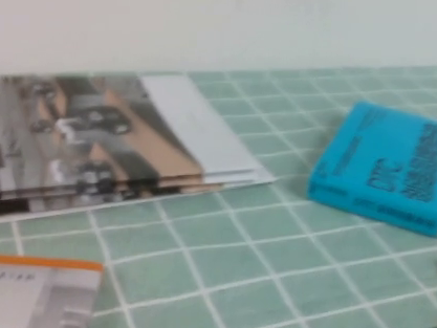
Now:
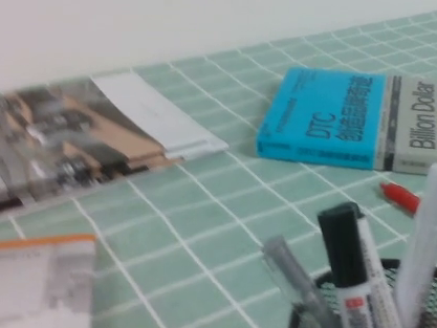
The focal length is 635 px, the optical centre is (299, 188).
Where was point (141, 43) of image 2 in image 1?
[200, 47]
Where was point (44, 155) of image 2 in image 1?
[68, 156]
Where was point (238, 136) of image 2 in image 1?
[287, 170]
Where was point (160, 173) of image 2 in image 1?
[194, 198]
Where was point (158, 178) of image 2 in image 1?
[190, 204]
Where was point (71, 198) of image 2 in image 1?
[87, 209]
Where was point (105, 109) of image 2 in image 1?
[147, 113]
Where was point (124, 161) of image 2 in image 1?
[155, 178]
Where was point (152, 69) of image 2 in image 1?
[206, 76]
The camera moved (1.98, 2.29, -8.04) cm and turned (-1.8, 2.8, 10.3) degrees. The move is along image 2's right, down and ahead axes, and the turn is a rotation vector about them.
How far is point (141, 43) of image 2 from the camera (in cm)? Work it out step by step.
In image 1: (200, 47)
Lens distortion: small
Without the rotation = (200, 47) rotated by (1.8, -2.8, -10.3) degrees = (141, 48)
Disparity in y = 48 − 43 = 5 px, too small to triangulate
Depth by eye ≈ 80.8 cm
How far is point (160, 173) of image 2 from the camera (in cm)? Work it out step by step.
In image 1: (194, 198)
Lens distortion: small
Without the rotation = (194, 198) rotated by (1.8, -2.8, -10.3) degrees = (164, 200)
Disparity in y = 200 − 173 = 27 px
Pixels from centre = 200 − 188 = 12 px
Depth = (focal length × move down − pixels from centre × move ahead) ÷ disparity = (635 × 2.29 − 12 × (-8.04)) ÷ 27 = (1454.15 − (-96.48)) ÷ 27 = 1550.63 ÷ 27 = 57.4 cm
